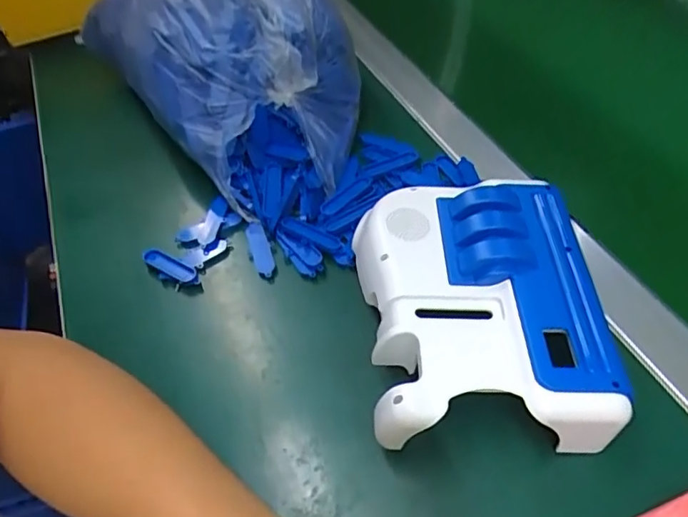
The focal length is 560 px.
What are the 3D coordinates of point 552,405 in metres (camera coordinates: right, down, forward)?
(0.106, 0.075, 0.286)

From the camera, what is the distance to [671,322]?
64.1 centimetres

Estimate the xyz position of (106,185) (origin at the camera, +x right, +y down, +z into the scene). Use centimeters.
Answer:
(-23.8, -7.3, 56.2)

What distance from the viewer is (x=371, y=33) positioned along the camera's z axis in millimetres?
721

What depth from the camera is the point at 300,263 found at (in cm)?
42.7

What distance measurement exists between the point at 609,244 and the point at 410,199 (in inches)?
49.34

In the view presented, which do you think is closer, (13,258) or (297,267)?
(297,267)

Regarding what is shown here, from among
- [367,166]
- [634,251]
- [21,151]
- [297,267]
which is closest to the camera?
[297,267]

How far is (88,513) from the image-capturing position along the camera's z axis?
0.297m

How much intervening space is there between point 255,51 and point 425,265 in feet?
0.658

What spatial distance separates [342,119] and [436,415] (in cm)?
30.0

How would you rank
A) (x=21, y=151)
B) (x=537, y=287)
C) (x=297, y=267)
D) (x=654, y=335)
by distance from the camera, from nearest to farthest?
1. (x=537, y=287)
2. (x=297, y=267)
3. (x=654, y=335)
4. (x=21, y=151)

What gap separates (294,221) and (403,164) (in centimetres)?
10.9

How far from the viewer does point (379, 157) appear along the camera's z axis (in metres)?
0.478

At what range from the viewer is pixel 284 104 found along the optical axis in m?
0.434

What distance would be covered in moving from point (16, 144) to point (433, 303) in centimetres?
90.9

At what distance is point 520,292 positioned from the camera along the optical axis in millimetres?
324

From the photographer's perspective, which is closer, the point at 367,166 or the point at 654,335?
the point at 367,166

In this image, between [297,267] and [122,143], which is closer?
[297,267]

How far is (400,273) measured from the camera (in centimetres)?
34.7

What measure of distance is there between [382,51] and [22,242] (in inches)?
31.43

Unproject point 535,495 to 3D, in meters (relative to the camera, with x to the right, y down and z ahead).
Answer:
(0.108, 0.134, 0.317)

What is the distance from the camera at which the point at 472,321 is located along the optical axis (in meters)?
0.327
